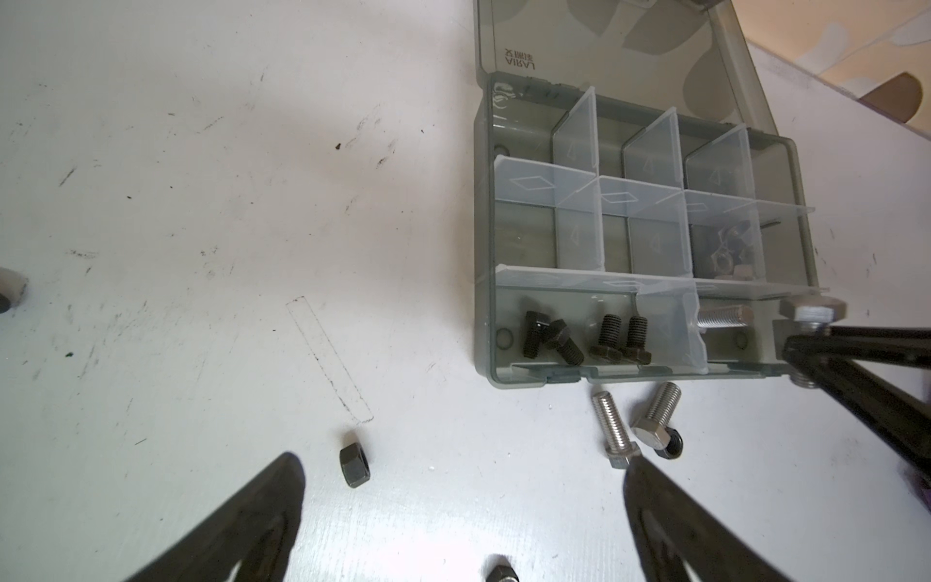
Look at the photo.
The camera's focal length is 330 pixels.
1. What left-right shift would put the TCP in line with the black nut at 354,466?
0.065 metres left.
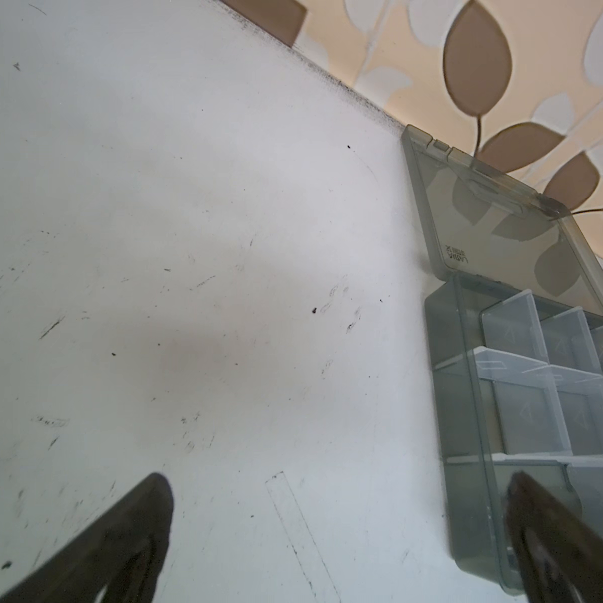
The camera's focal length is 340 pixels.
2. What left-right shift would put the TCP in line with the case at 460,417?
0.086 metres right.
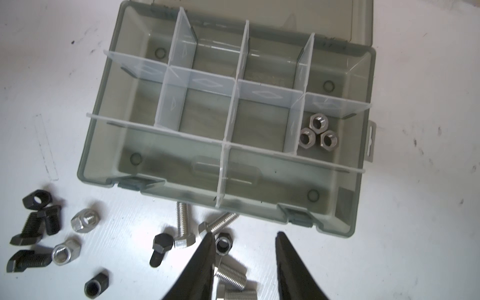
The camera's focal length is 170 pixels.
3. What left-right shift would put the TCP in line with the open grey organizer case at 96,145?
0.168 metres left.
